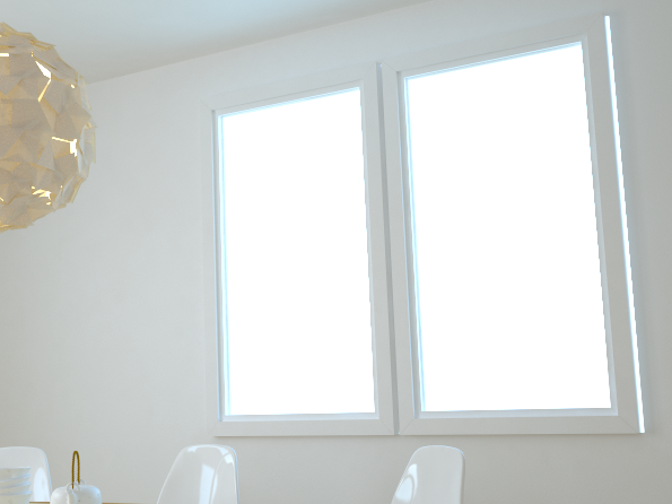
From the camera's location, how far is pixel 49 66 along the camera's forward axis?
287 centimetres

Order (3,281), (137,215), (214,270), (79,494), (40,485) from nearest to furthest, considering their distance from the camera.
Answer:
(79,494)
(40,485)
(214,270)
(137,215)
(3,281)

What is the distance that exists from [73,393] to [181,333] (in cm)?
72

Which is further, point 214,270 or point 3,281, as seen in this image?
point 3,281

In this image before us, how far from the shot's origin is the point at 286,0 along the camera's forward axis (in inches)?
164

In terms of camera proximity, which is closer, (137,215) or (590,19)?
(590,19)

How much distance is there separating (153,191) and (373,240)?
4.12ft

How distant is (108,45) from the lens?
15.0ft

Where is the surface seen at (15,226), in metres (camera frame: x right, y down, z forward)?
(-0.97, -0.08, 2.98)

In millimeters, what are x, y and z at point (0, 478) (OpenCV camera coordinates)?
(-1002, 677, 2941)

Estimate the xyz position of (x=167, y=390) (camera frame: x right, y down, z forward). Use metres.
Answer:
(-0.80, 0.65, 4.69)

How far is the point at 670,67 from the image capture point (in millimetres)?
3765

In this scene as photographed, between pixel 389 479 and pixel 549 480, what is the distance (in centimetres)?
66

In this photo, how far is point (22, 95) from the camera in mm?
2744

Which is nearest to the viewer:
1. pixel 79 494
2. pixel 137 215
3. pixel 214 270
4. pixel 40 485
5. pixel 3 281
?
pixel 79 494

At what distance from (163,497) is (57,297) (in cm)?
170

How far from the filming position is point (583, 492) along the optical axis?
375cm

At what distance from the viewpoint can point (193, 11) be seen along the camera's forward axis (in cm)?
423

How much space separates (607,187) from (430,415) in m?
1.12

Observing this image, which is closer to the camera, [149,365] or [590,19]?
[590,19]

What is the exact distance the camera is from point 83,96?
3018mm

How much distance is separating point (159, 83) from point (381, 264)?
5.12 feet

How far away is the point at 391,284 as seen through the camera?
4199 mm
